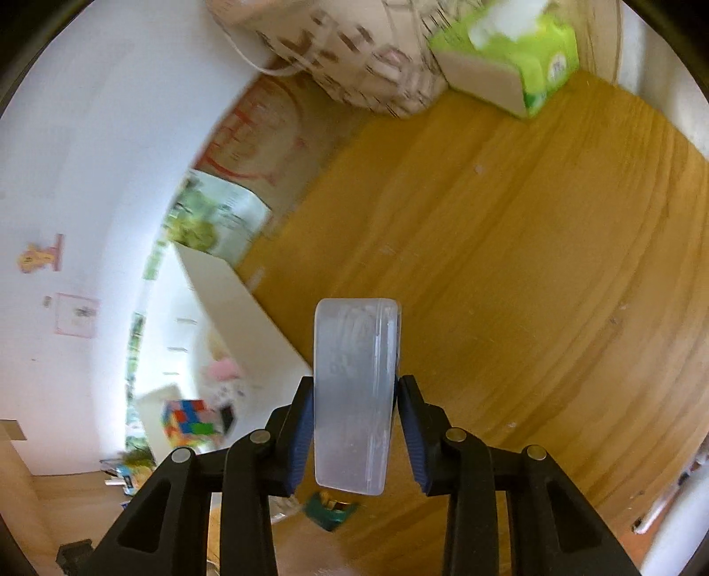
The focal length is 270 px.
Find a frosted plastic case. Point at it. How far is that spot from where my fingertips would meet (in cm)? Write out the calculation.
Where the fingertips would meet: at (361, 389), depth: about 12.9 cm
Frosted plastic case: at (355, 390), depth: about 10.2 cm
Ahead = object depth - fingertip depth = 10.2 - 12.9 = -2.7 cm
Right of the fingertips: about -0.3 cm
Down from the fingertips: about -0.7 cm
Distance = sqrt(ahead^2 + right^2 + down^2) = sqrt((-2.7)^2 + (-0.3)^2 + (-0.7)^2) = 2.8 cm
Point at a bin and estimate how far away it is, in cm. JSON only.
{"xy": [231, 301], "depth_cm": 24.7}
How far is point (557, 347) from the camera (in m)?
0.151
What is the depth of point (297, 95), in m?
0.245
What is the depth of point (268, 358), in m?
0.212
